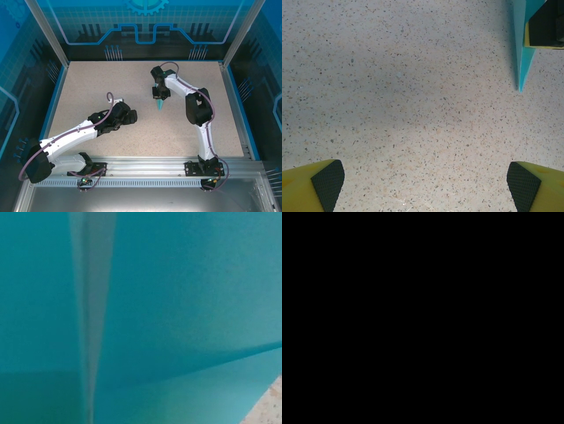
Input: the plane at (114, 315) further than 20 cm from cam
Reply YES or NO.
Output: NO
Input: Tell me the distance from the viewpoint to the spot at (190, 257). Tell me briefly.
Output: Depth: 10.5 cm.
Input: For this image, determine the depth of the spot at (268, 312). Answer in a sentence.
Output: It's about 11.3 cm away.
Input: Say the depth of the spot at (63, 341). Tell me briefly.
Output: Roughly 10.6 cm from the viewpoint.
